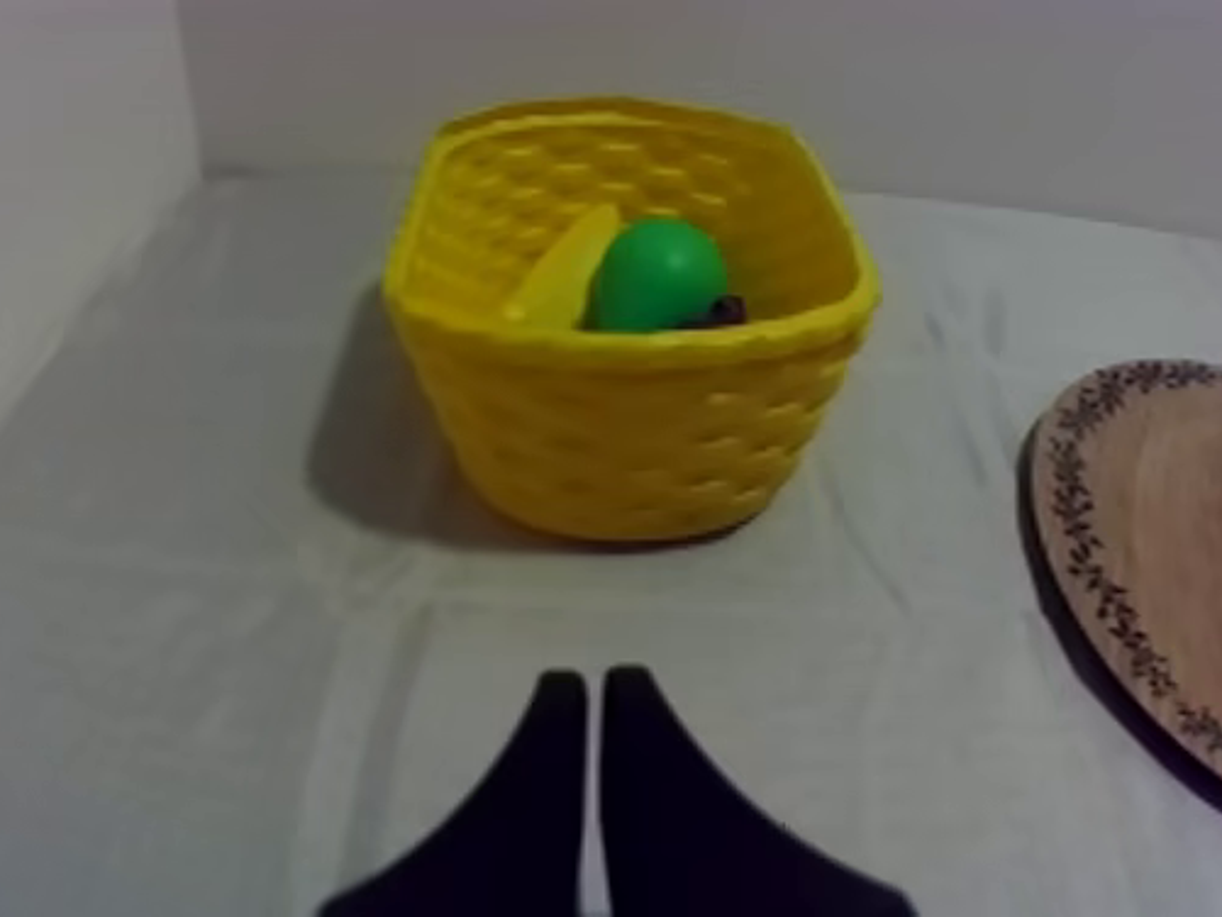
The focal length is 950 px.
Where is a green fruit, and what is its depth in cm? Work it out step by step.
Pixel: (664, 279)
Endpoints: (598, 275), (725, 275)
Size in pixels = 725 - 598 = 127 px
True size ≈ 6.1 cm
Depth = focal length * true size / size in pixels = 950 * 6.1 / 127 = 45.6 cm
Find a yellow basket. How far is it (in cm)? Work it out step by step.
Pixel: (630, 435)
Endpoints: (387, 284), (847, 356)
Size in pixels = sqrt((847 - 387)^2 + (356 - 284)^2) = 466 px
True size ≈ 16.5 cm
Depth = focal length * true size / size in pixels = 950 * 16.5 / 466 = 33.6 cm
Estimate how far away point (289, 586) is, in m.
0.367
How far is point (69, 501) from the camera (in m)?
0.406
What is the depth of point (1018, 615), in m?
0.352
